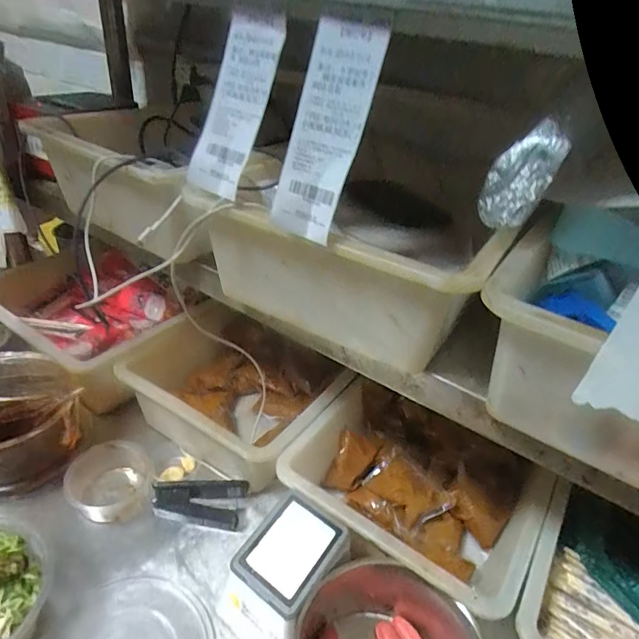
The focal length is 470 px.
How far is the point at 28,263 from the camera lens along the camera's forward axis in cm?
86.9

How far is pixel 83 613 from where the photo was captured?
1.651 feet

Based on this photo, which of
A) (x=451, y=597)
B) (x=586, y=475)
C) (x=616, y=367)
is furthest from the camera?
(x=451, y=597)

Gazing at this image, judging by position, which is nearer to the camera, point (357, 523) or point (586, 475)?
point (586, 475)

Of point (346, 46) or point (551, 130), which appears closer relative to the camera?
point (551, 130)

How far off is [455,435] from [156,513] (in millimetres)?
411

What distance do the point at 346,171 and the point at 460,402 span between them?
217 millimetres

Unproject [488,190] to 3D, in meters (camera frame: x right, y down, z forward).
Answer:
(0.108, -0.083, 0.300)

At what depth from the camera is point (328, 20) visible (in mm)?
310

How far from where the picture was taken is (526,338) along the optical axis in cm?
31.0

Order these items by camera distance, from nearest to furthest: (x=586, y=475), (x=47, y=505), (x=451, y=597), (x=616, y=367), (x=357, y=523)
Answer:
(x=616, y=367), (x=586, y=475), (x=451, y=597), (x=357, y=523), (x=47, y=505)

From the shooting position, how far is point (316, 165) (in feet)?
1.14

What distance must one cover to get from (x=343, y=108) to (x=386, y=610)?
518 millimetres

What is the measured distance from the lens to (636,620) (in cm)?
46.9

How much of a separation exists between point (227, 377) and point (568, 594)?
53.4cm

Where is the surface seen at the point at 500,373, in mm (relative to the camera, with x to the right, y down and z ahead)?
(135, 40, 348)

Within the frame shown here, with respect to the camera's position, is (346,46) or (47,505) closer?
(346,46)

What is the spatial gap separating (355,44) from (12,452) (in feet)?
1.90

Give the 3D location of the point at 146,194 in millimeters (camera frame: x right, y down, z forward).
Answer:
(-187, -135, 504)

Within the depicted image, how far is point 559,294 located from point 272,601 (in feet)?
1.30

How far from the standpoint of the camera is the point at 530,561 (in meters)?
0.48

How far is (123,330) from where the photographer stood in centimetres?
81.2

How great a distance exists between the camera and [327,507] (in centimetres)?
51.4
